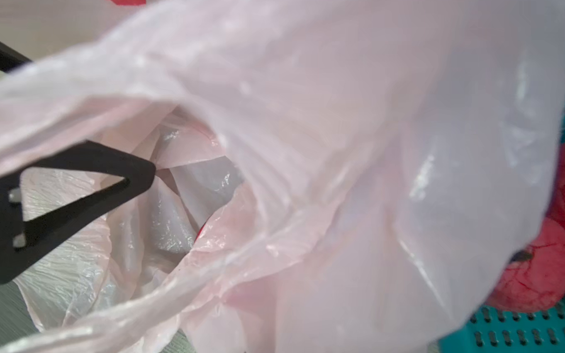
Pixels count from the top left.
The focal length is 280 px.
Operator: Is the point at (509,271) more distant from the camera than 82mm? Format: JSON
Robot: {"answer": true}
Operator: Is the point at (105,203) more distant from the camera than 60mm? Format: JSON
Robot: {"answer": true}
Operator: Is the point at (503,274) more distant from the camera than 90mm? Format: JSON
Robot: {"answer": true}
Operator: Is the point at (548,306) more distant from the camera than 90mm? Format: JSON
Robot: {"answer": true}
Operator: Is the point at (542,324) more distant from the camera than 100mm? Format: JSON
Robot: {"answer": true}
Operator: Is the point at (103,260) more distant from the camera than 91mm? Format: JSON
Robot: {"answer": true}
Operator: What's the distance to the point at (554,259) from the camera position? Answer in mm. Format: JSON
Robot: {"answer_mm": 164}
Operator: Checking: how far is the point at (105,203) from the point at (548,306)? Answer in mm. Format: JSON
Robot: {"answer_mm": 248}
